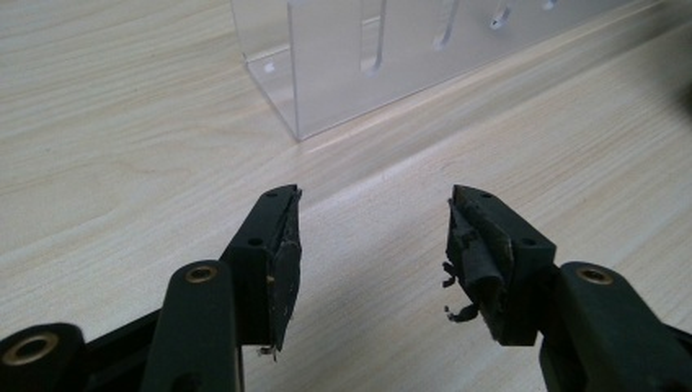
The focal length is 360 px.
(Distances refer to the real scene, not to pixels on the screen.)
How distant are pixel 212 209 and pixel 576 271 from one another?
0.423 feet

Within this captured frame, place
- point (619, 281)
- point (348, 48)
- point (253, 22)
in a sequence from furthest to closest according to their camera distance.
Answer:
1. point (253, 22)
2. point (348, 48)
3. point (619, 281)

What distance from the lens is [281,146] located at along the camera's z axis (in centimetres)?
16.8

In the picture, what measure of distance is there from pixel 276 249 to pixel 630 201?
0.17 meters

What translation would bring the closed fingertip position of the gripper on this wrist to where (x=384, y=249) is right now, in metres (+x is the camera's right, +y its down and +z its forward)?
(0.006, 0.014, 0.031)

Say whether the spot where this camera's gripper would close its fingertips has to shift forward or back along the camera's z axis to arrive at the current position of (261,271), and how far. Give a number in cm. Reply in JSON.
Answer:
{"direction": "back", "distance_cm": 4.1}

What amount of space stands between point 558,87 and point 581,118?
0.02 m

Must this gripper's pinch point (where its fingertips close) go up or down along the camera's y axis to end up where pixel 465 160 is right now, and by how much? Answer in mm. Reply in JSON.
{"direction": "up", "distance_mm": 25}

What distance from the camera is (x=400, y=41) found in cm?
15.3

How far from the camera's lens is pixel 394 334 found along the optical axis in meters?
0.13

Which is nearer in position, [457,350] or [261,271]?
[261,271]

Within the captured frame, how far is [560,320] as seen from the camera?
67 mm

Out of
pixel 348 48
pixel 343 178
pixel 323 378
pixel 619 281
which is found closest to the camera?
pixel 619 281

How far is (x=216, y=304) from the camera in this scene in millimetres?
60

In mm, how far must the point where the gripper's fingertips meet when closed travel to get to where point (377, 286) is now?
35

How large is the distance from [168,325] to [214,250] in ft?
0.28

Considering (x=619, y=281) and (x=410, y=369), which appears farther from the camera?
(x=410, y=369)

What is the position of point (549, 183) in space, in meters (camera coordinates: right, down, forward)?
(0.096, -0.006, 0.167)

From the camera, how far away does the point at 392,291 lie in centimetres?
13.5

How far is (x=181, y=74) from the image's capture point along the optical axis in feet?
0.62

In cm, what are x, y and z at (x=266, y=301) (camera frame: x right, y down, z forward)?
(-1.7, 2.2, 7.4)

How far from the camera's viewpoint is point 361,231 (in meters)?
0.15

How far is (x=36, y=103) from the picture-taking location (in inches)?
6.73

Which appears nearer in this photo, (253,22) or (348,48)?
(348,48)

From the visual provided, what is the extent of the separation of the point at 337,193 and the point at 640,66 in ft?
0.70

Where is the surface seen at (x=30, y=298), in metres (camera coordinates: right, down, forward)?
(-0.112, 0.036, 0.125)

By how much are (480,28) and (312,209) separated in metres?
0.12
